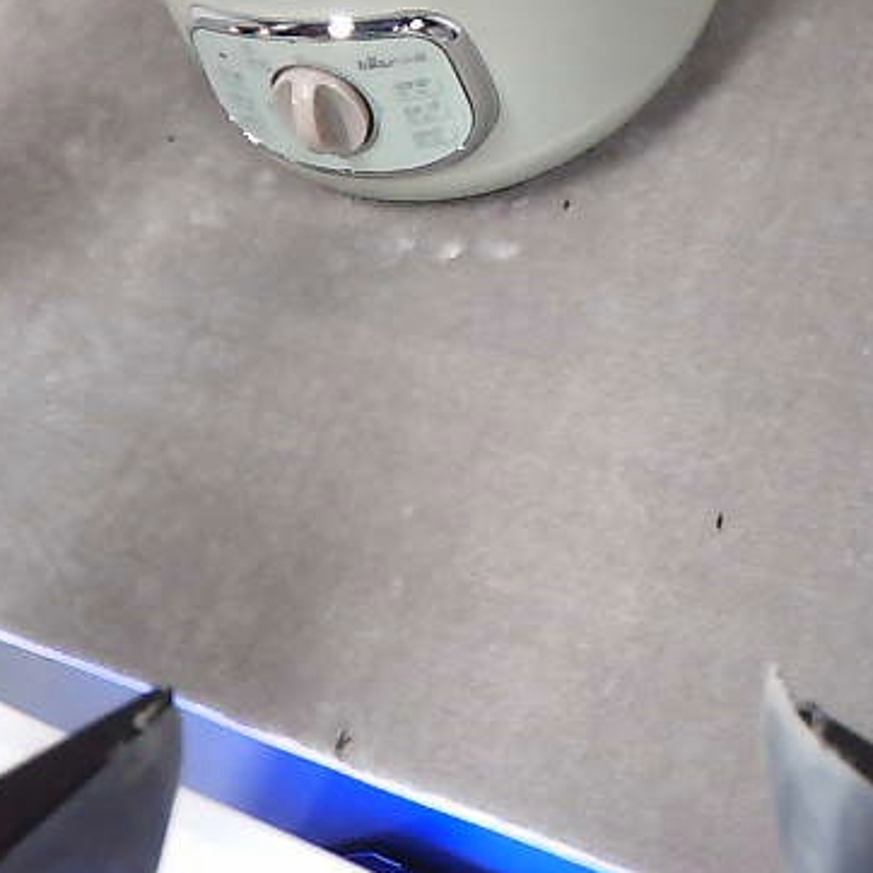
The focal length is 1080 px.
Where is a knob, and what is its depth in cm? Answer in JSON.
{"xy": [329, 112], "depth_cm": 41.3}
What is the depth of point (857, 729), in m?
0.359
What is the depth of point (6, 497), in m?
0.479
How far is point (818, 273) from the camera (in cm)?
43.0
